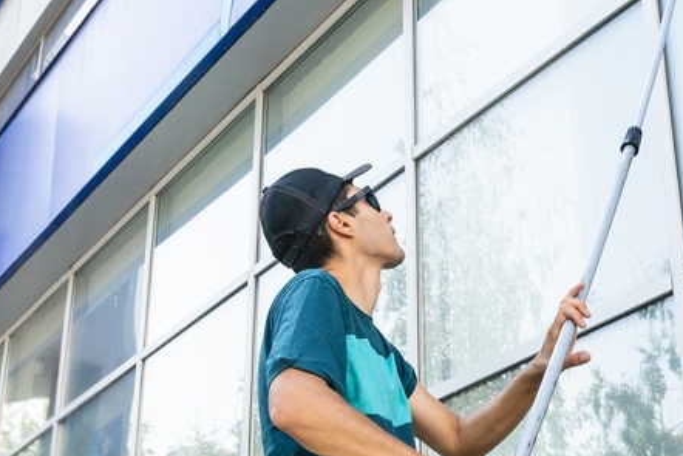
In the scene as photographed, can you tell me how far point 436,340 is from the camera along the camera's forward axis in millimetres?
4721

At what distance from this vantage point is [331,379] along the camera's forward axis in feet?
7.44

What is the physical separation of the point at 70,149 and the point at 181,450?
8.42ft

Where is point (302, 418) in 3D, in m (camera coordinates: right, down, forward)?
(-0.07, 0.33, 2.17)

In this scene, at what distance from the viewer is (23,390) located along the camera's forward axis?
9094mm

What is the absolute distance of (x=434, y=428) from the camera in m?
2.88

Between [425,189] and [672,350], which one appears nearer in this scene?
[672,350]

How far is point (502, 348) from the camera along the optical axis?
4324 mm

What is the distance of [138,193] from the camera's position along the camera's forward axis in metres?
7.79

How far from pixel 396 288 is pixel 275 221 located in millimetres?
2312

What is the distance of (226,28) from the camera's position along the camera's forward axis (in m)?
6.23

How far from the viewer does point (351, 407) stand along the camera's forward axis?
7.21 feet

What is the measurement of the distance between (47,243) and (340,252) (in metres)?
5.91

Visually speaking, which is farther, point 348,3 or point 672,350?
point 348,3

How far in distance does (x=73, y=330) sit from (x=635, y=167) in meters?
5.44

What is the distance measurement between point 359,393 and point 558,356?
0.44m

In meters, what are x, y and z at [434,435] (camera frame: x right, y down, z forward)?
(0.22, 0.49, 2.90)

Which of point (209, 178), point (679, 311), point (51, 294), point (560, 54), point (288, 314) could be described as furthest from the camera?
point (51, 294)

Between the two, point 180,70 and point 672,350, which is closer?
point 672,350

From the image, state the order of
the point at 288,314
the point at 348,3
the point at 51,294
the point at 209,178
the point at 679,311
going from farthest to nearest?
the point at 51,294
the point at 209,178
the point at 348,3
the point at 679,311
the point at 288,314

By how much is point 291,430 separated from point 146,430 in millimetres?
4858

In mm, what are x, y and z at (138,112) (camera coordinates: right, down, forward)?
(-1137, -649, 7185)

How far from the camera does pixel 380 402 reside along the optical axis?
2.46m
